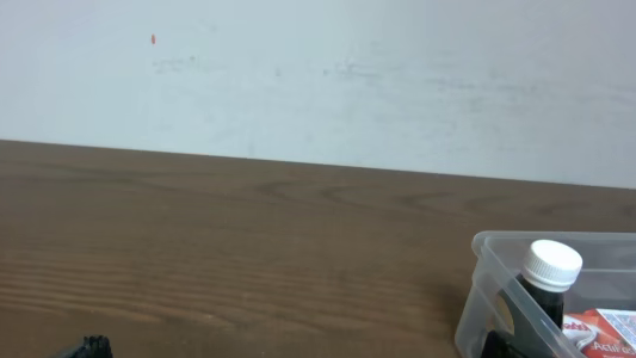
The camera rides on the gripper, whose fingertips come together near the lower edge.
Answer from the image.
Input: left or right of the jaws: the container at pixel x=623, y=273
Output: right
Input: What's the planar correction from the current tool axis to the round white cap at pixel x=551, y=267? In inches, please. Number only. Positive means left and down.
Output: (-6.5, 2.5)
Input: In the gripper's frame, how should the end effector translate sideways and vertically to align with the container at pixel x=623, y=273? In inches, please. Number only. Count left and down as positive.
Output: (-11.4, 4.6)
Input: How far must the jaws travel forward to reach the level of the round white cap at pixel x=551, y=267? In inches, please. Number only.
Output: 5.1
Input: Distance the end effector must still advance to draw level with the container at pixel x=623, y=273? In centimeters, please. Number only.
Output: 20.4
